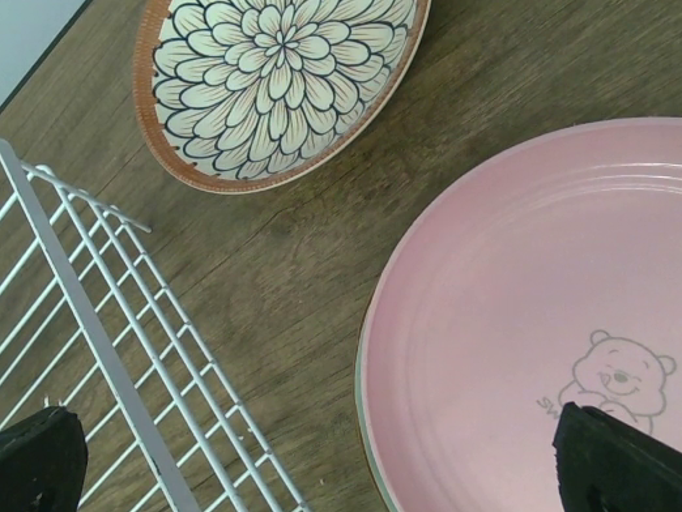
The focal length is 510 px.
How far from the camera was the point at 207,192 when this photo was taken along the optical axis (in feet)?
1.118

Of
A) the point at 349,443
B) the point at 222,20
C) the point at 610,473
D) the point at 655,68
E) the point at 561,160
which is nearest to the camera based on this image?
the point at 610,473

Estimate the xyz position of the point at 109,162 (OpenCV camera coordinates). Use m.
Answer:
(-0.183, -0.074, 0.391)

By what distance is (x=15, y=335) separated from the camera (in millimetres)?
410

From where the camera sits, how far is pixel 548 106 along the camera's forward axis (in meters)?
0.251

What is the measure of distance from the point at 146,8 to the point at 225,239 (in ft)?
0.553

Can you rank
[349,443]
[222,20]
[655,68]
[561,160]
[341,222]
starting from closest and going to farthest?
[561,160]
[655,68]
[349,443]
[341,222]
[222,20]

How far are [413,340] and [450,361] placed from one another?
0.019 metres

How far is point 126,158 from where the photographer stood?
0.383 metres

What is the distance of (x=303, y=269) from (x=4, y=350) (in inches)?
11.68

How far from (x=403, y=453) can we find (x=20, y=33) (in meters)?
0.506

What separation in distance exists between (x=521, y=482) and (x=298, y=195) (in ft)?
0.622

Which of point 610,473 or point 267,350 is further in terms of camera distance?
point 267,350

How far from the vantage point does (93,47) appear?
423mm

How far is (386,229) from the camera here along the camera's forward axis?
27.9 cm

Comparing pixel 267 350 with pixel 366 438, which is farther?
pixel 267 350

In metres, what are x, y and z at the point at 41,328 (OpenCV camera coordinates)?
(-0.240, 0.058, 0.392)

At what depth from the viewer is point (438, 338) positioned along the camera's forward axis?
238mm

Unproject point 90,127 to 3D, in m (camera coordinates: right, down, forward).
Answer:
(-0.207, -0.107, 0.408)

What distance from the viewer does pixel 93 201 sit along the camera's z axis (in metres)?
0.311

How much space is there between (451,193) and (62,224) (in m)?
0.333

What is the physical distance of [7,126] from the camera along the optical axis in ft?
1.531
